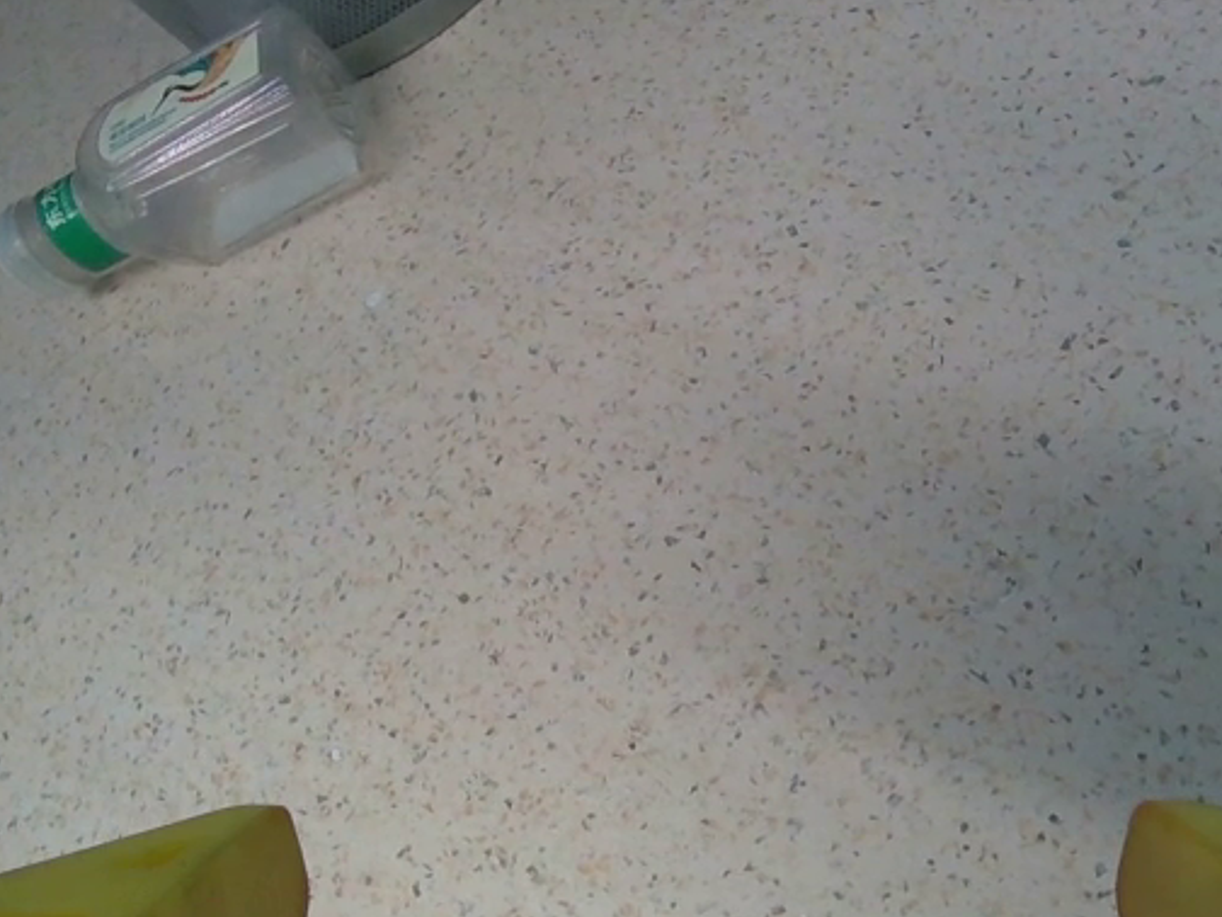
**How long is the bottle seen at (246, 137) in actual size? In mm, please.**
Probably 164 mm.

